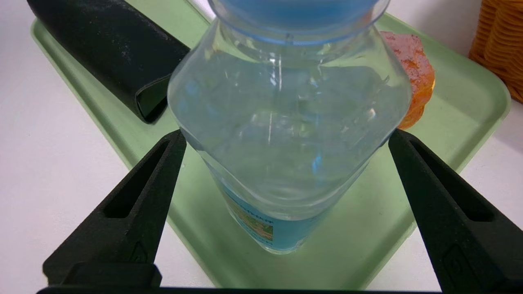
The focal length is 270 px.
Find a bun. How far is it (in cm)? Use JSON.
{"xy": [412, 61], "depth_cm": 16.8}
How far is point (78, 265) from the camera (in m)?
0.057
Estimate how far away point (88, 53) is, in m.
0.210
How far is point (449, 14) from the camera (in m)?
0.273
